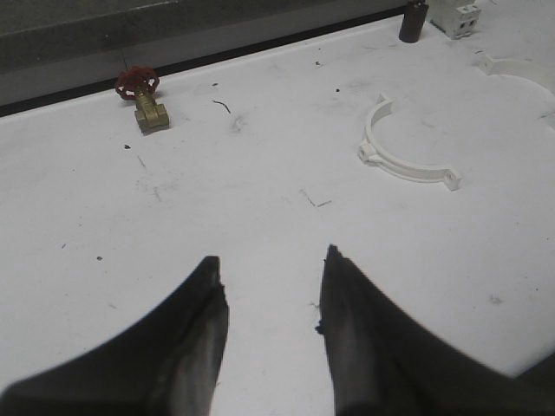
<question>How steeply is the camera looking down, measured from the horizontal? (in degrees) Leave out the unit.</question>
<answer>53</answer>
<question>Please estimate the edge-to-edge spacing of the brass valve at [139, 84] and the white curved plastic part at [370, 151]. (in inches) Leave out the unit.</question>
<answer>9</answer>
